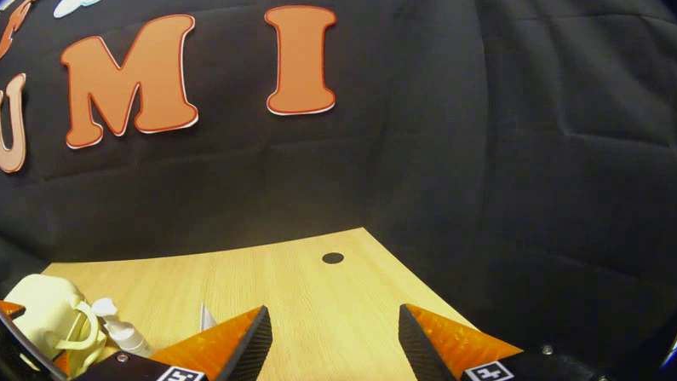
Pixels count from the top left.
* **the tube at (x=206, y=317) camera distance:** 10.0 inches
* **the surface at (x=543, y=237)-the pump bottle at (x=121, y=332) closer to camera:** the pump bottle at (x=121, y=332)
* **nearer to lens (the surface at (x=403, y=126) / the surface at (x=271, y=19)):** the surface at (x=271, y=19)
* **straight-line distance the tube at (x=206, y=317) to the pump bottle at (x=121, y=332):** 5.5 inches
* **camera proximity the surface at (x=377, y=202) vs the surface at (x=163, y=29):** the surface at (x=163, y=29)
* **depth reading for the surface at (x=407, y=270):** 21.9 inches
* **range to the surface at (x=496, y=45):** 21.2 inches
